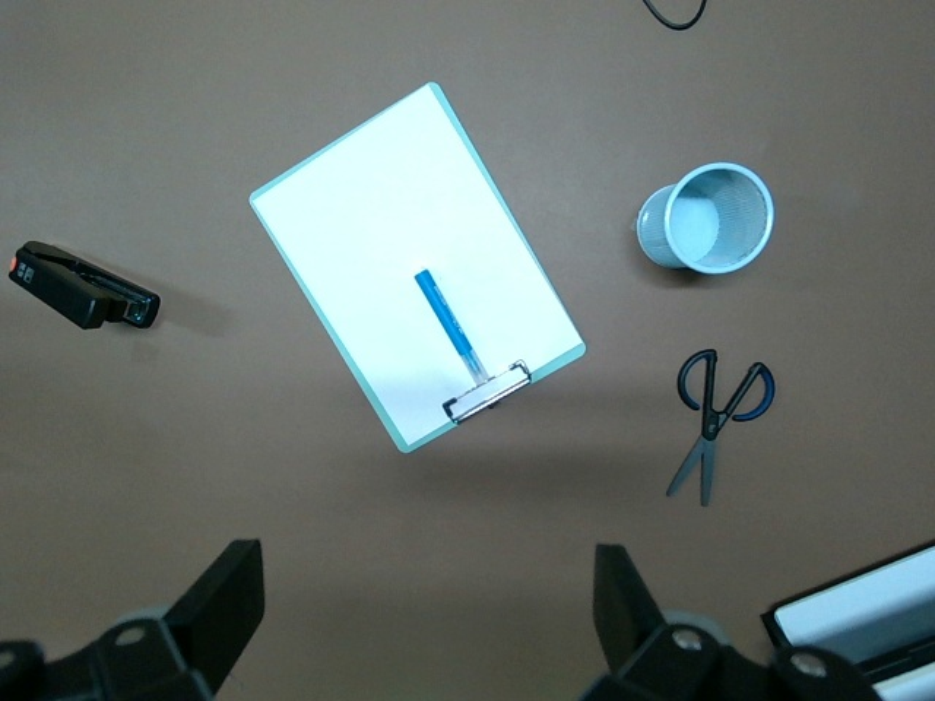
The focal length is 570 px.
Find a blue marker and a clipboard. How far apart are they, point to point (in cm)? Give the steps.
Blue marker: at (424, 278), depth ~ 56.2 cm
Clipboard: at (398, 200), depth ~ 56.5 cm
Difference across the image ~ 8.3 cm
Depth difference = 56.5 - 56.2 = 0.3 cm
Straight-line distance = sqrt(difference across the image**2 + depth difference**2) = sqrt(8.3**2 + 0.3**2) = 8.3 cm
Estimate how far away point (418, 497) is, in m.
0.60
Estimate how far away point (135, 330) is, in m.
0.59
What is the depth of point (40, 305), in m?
0.59
